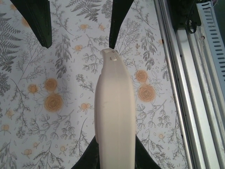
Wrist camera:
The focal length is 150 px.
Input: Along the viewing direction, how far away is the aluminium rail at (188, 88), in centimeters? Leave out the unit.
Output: 35
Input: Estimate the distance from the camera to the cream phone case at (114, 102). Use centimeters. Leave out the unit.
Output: 6
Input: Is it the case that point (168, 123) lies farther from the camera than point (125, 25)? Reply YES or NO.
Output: NO
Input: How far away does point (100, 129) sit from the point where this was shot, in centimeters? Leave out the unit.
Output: 6
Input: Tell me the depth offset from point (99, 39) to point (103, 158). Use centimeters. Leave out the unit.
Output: -30
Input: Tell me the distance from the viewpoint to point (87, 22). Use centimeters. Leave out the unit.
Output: 37
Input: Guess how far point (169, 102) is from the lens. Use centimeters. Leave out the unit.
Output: 34
